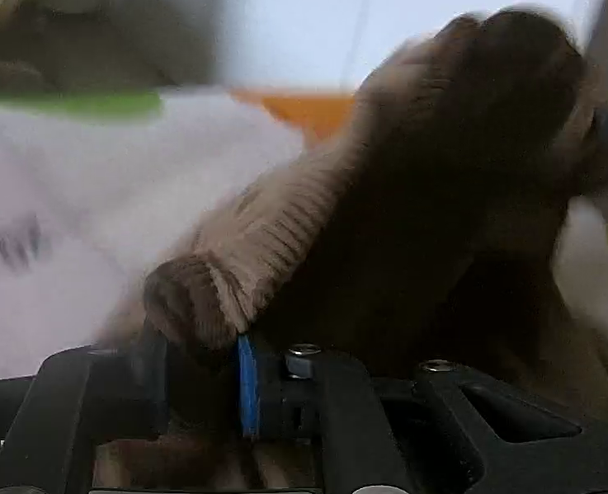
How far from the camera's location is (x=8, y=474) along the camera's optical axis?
2.50 inches

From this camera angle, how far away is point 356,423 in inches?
3.21

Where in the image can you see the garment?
[403,223]

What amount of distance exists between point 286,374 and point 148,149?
1.026ft

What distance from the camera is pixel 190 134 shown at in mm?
414

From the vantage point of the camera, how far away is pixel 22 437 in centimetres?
7.0

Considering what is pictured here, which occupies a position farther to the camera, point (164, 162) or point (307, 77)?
point (307, 77)

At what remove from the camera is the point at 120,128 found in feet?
1.294

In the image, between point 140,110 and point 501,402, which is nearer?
point 501,402

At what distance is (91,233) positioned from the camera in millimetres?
335

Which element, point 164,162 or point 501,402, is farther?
point 164,162

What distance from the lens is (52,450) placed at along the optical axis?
2.70 inches

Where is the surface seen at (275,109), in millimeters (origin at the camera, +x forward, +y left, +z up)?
(469, 21, 106)

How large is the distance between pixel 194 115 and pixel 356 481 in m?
0.389

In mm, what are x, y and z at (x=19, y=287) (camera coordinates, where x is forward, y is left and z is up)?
(295, 145, -23)

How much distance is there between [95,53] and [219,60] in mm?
453

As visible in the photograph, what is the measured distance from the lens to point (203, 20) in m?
1.423

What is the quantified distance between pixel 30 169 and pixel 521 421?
1.100 ft
